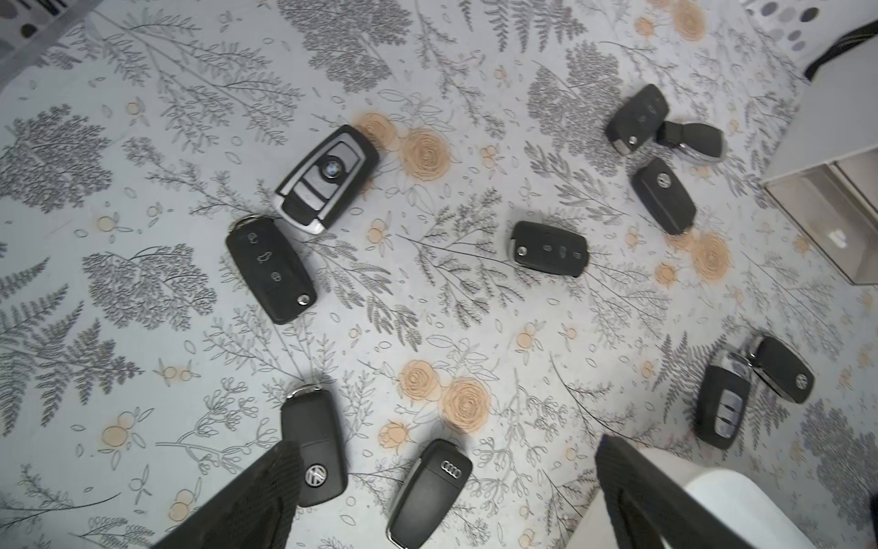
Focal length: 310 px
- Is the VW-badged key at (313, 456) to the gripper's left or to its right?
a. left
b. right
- a. left
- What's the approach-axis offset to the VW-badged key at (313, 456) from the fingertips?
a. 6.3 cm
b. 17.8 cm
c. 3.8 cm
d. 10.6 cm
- a. 6.3 cm
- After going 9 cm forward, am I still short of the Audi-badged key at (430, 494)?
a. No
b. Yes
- a. No
